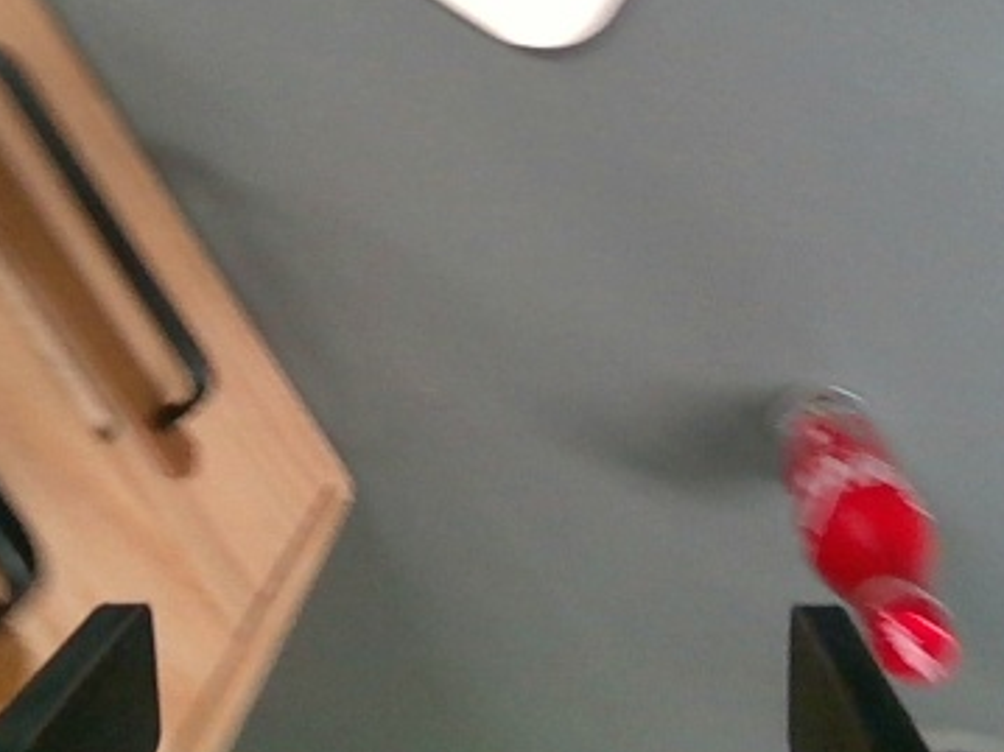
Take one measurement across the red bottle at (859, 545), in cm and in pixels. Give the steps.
Physical size ≈ 5.2 cm
Endpoints: (817, 572), (924, 506)
Apparent size = √((924 − 817)² + (572 − 506)²) = 126 px
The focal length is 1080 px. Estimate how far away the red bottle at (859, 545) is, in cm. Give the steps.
Depth = focal length × physical size / apparent size = 1080 × 5.2 / 126 = 44.6 cm
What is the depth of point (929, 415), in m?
0.55
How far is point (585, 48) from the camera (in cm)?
51.3
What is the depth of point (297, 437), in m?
0.55
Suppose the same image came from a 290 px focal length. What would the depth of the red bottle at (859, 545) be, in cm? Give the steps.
Depth = focal length × physical size / apparent size = 290 × 5.2 / 126 = 12.0 cm
